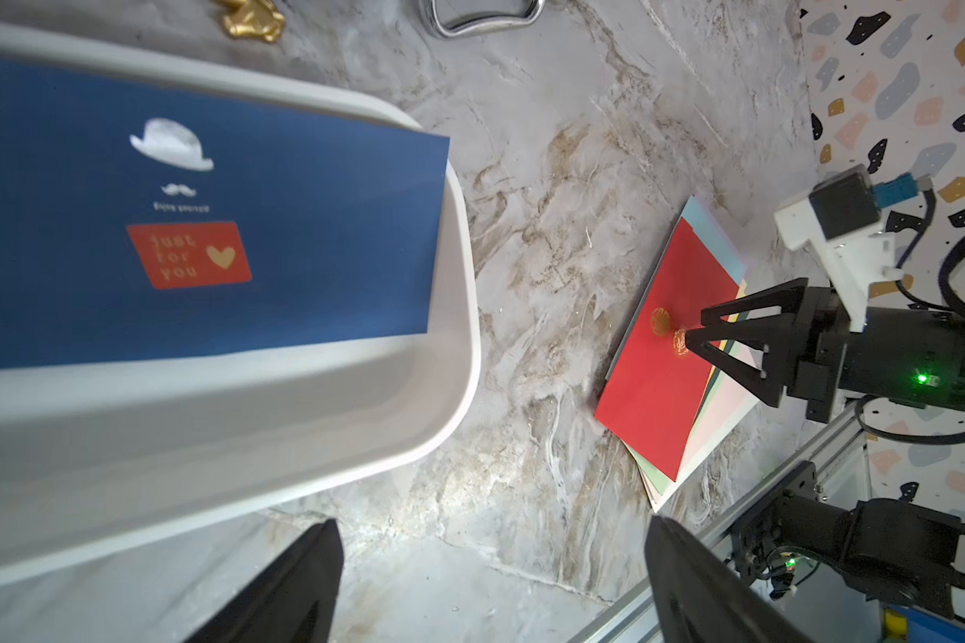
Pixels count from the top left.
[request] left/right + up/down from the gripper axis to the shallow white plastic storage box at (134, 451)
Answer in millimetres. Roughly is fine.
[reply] 177 millimeters to the left, 40 millimeters down
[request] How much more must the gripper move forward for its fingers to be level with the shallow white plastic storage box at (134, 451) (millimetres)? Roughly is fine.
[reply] 72 millimeters
